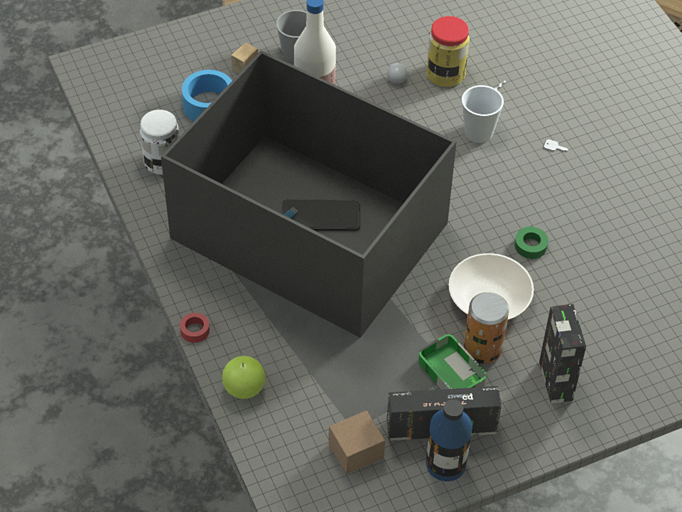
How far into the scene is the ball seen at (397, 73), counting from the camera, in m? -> 2.99 m
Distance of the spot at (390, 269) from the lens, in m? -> 2.63 m
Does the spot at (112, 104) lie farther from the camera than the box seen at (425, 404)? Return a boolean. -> true
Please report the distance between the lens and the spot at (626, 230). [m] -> 2.81 m
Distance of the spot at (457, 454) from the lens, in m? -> 2.42 m
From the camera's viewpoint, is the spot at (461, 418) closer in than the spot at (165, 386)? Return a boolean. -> true
